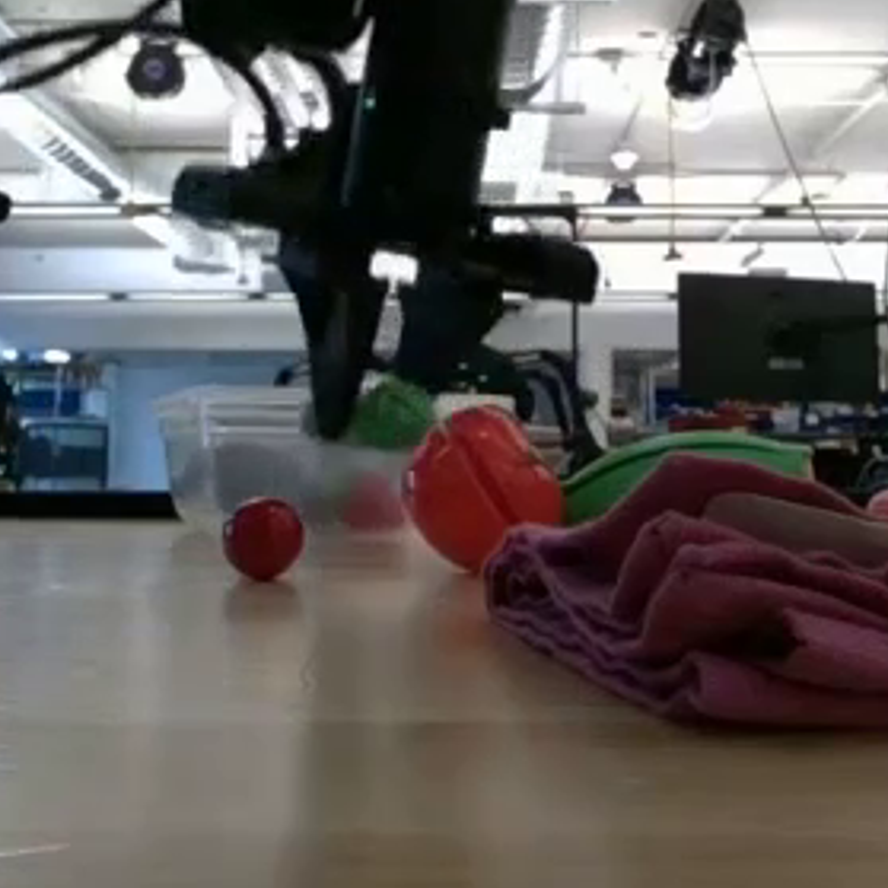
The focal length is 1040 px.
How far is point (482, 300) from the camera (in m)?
0.432
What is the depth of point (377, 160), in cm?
41.0
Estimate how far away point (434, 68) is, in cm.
40.5
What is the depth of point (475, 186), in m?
0.425
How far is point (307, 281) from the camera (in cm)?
42.2
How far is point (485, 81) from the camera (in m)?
0.416
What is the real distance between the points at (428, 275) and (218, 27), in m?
0.137
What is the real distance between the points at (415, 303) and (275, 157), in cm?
8.7
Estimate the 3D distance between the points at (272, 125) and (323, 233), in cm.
8.3
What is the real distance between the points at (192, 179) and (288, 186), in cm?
3.9
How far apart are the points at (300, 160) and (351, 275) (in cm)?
8.4
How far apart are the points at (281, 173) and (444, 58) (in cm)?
8.7
